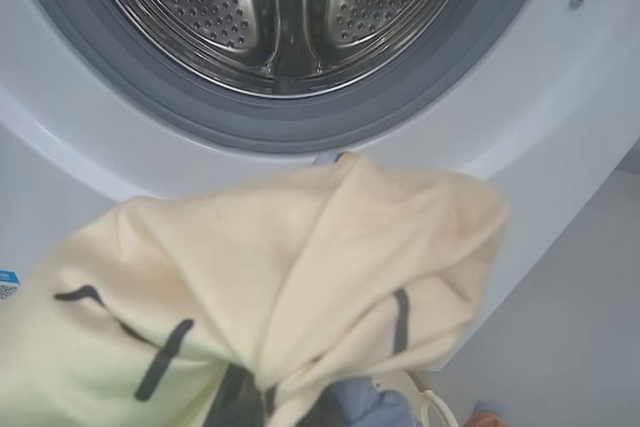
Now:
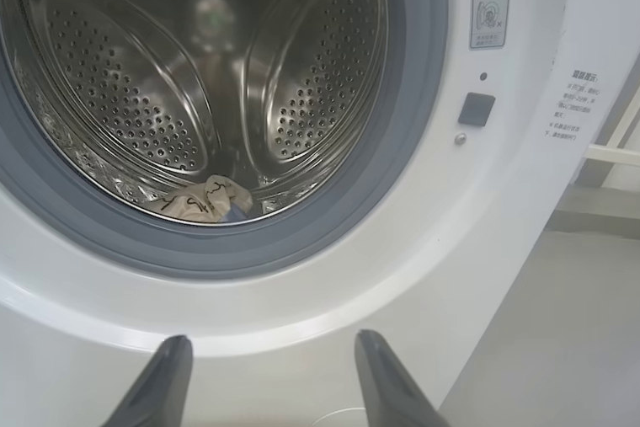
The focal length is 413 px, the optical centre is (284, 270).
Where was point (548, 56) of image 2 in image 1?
out of view
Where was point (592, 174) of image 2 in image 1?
out of view
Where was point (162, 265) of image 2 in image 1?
[211, 128]
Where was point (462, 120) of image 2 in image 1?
out of view
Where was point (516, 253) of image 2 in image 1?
[609, 155]
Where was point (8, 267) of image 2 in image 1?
[46, 113]
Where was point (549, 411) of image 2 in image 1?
[585, 347]
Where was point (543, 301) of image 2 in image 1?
[596, 239]
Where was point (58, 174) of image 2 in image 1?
[103, 10]
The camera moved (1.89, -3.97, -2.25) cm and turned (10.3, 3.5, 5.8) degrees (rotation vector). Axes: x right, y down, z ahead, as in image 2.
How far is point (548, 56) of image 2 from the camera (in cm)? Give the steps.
Match in image 1: out of view, so can't triangulate
Depth ≈ 26.1 cm
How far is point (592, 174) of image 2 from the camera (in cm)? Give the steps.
Match in image 1: out of view, so can't triangulate
Depth ≈ 136.4 cm
